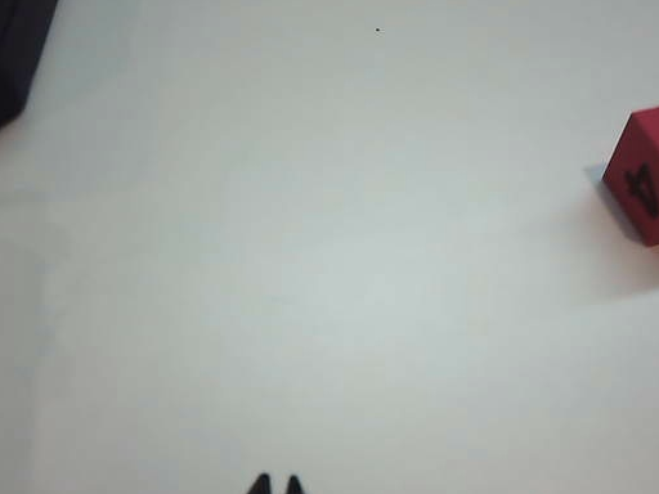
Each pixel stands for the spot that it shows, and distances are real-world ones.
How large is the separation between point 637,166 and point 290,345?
202 millimetres

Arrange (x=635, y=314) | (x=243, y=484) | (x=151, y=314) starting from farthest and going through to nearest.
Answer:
(x=151, y=314) > (x=635, y=314) > (x=243, y=484)

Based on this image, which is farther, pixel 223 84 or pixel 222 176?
pixel 223 84

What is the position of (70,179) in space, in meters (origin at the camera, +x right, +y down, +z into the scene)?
(-0.165, -0.043, 0.377)

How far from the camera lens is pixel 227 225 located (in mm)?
344

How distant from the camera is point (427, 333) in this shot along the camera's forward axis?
292mm

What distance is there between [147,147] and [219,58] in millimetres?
94

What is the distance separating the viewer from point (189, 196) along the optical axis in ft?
1.183

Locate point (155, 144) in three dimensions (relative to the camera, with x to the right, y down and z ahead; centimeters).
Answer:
(-11.5, -6.7, 38.9)

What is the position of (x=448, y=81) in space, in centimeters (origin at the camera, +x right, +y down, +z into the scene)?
(8.0, -11.1, 39.7)

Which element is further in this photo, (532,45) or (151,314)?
(532,45)

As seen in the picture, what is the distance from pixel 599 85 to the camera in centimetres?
38.1

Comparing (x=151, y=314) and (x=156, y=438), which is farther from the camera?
(x=151, y=314)

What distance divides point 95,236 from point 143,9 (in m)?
0.224

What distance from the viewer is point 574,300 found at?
0.294m

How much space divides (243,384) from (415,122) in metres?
0.199

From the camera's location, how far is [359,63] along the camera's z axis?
0.417m

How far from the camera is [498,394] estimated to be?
0.888 ft

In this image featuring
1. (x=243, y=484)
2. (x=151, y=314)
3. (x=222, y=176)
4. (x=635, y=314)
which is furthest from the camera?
(x=222, y=176)

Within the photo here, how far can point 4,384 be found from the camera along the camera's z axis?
300mm

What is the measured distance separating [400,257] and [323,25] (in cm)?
21.8

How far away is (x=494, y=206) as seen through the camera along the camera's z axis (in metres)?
0.334

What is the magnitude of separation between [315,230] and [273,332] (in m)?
0.067
